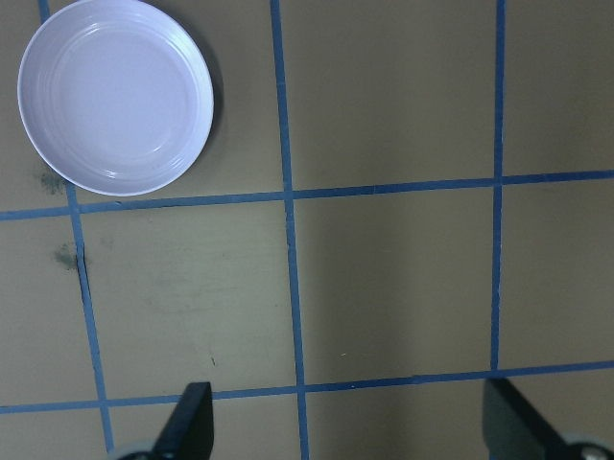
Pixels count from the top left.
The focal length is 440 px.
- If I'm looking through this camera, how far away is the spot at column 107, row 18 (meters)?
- 0.451 m
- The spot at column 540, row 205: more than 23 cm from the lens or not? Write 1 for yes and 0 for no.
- 1
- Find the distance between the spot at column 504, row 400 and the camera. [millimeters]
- 129 mm
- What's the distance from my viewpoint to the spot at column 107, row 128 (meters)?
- 0.479 m
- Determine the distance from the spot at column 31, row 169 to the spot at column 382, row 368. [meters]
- 0.463 m
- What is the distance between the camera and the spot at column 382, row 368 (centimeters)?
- 54.1 cm
